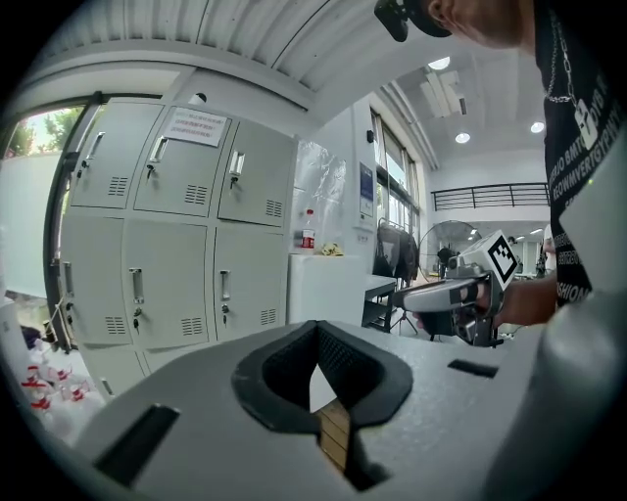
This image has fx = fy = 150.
How much distance lies between the spot at pixel (376, 341) and the spot at pixel (432, 166), point to point, in m? Reply in plain English.
=> The distance is about 7.71 m.
is the spot at pixel (372, 270) behind the spot at pixel (412, 172) depth-wise
=> no
What is the depth value of the spot at pixel (432, 166), in m? Reply in plain English.
=> Estimated at 4.78 m.
Relative to the camera, is the spot at pixel (376, 341) nearer than the spot at pixel (380, 306)?
=> yes
